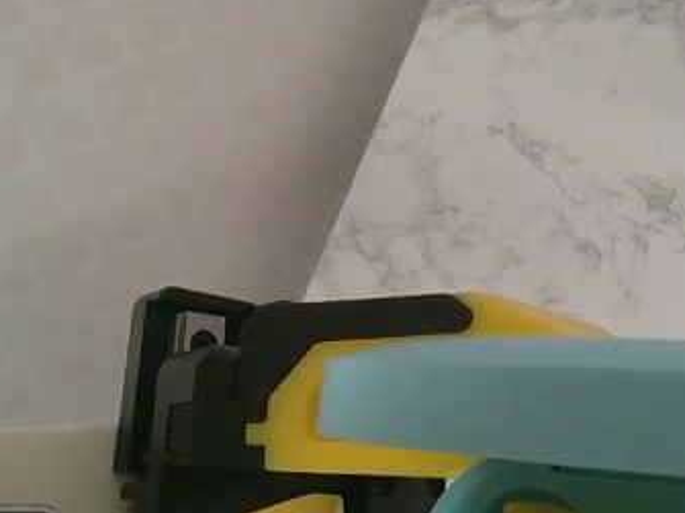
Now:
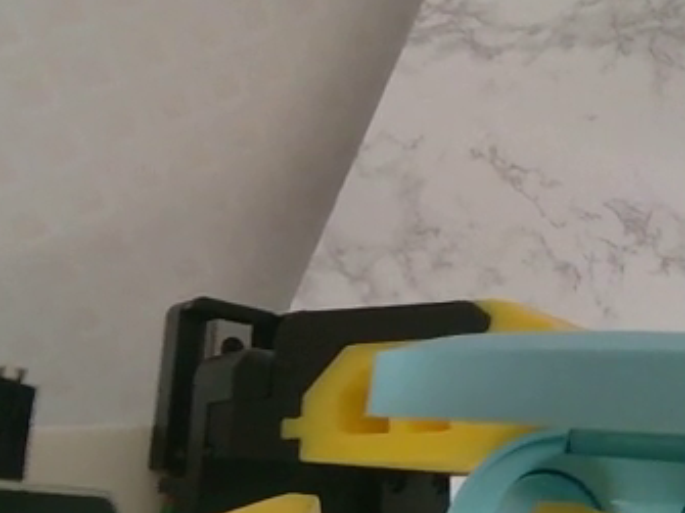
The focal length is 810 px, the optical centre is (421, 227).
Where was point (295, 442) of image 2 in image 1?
[260, 449]
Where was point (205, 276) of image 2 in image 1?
[223, 257]
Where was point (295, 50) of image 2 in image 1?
[310, 25]
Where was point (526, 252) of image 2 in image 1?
[546, 231]
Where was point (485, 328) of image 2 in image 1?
[465, 326]
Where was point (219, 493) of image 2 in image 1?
[177, 506]
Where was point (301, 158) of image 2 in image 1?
[318, 136]
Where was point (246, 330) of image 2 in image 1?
[219, 322]
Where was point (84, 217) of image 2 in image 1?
[99, 198]
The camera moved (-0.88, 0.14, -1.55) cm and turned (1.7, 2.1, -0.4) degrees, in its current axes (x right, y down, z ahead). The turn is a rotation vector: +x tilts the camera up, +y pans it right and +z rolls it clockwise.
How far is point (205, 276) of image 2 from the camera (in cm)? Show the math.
Match in image 1: (223, 257)
Lens distortion: small
With the camera's turn undone = (223, 257) rotated by (-1.7, -2.1, 0.4) degrees = (191, 280)
Disparity in x = 191 - 205 = -14 px
Pixels from centre = 191 - 421 = -230 px
Depth = (focal length * move right - pixels from centre * move ahead) / disparity = (810 * (-0.88) - (-230) * (-1.55)) / (-14) = (-712.8 - 356.5) / (-14) = -1069.3 / (-14) = 76.4 cm
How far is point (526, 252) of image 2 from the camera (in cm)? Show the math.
Match in image 1: (546, 231)
Lens distortion: small
With the camera's turn undone = (546, 231) rotated by (-1.7, -2.1, 0.4) degrees = (516, 256)
Disparity in x = 516 - 526 = -10 px
Pixels from centre = 516 - 421 = 95 px
Depth = (focal length * move right - pixels from centre * move ahead) / disparity = (810 * (-0.88) - 95 * (-1.55)) / (-10) = (-712.8 - (-147.25)) / (-10) = -565.55 / (-10) = 56.6 cm
